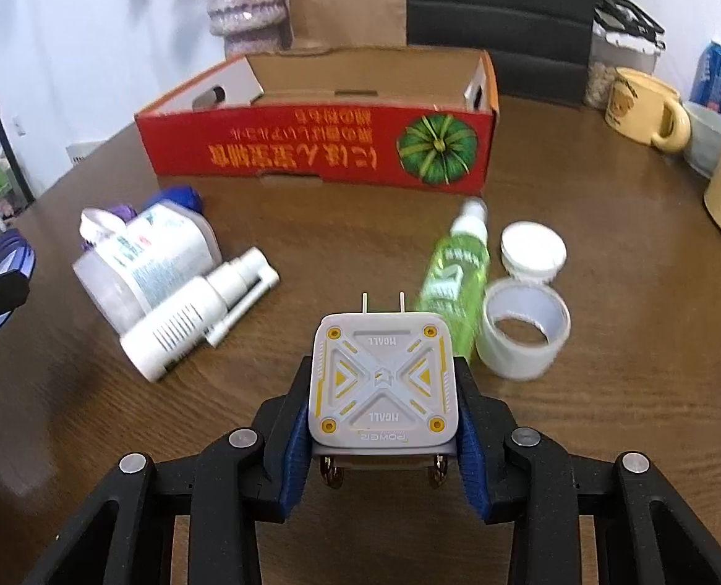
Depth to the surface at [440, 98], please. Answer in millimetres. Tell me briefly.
Along the camera's viewing axis, the surface at [440, 98] is 415 mm out.

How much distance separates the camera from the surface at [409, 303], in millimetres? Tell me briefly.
In this image, the depth of the surface at [409, 303] is roughly 208 mm.

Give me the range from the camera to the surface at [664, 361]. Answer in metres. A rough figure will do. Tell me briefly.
The surface at [664, 361] lies at roughly 0.16 m from the camera.

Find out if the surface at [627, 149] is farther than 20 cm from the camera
yep

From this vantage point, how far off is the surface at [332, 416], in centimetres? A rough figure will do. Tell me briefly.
Relative to the camera, the surface at [332, 416] sits at a depth of 9 cm.

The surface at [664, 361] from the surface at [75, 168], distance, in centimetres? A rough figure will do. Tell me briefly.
As the crow flies, the surface at [664, 361] to the surface at [75, 168] is 66 cm.

